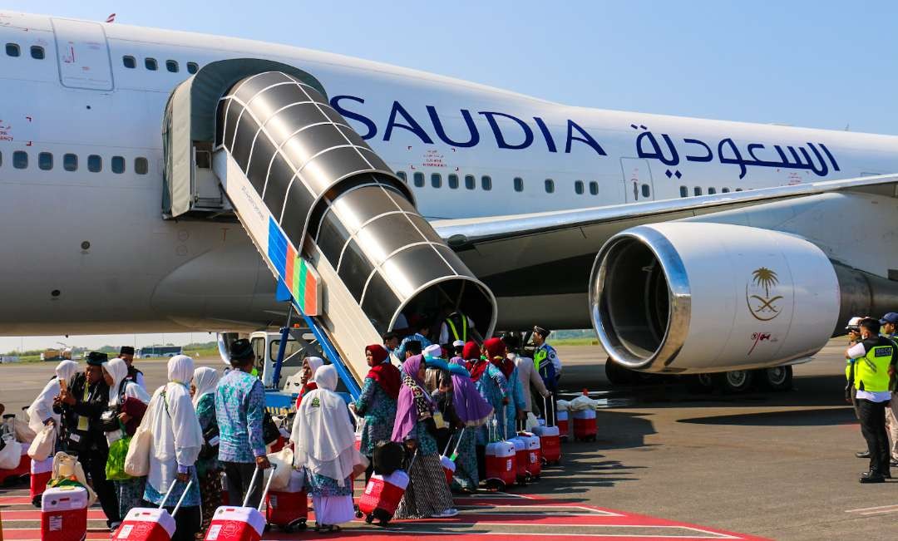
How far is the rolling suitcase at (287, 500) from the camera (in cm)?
590.2
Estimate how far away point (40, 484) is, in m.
7.219
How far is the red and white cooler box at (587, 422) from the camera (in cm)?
996.1
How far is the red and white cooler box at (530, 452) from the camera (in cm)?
767.2
